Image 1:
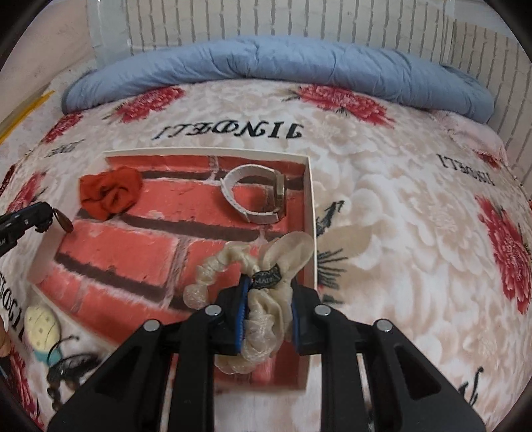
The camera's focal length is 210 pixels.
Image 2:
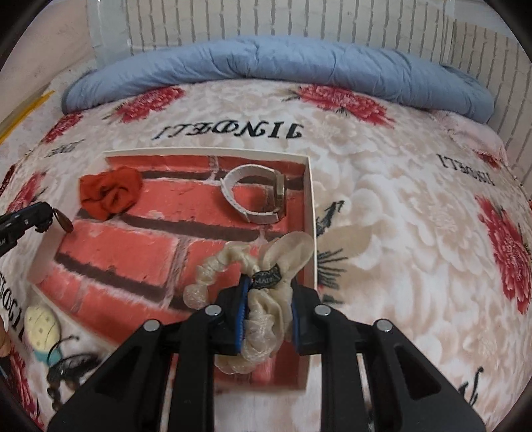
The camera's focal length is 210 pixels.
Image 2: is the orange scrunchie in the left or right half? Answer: left
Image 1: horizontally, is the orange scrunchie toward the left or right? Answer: left
